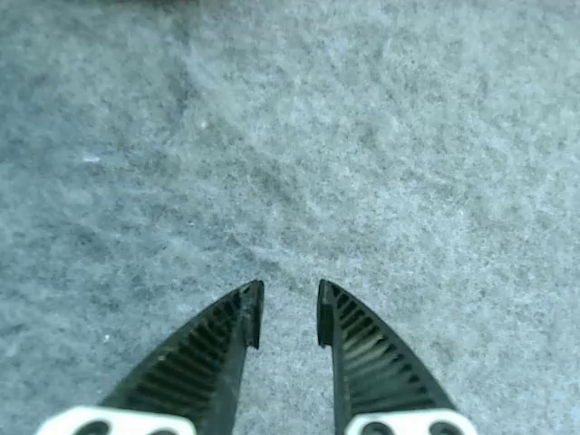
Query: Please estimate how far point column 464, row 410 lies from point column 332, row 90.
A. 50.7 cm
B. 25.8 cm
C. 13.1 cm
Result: C. 13.1 cm
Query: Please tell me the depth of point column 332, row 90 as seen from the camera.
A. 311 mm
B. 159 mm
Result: B. 159 mm
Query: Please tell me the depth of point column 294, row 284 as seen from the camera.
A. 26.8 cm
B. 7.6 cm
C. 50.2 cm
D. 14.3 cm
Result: D. 14.3 cm
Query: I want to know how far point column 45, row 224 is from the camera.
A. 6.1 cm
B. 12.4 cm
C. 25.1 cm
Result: B. 12.4 cm
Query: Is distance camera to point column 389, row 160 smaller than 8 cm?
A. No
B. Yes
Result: A. No
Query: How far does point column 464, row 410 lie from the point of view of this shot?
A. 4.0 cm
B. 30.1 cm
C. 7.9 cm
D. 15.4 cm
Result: D. 15.4 cm
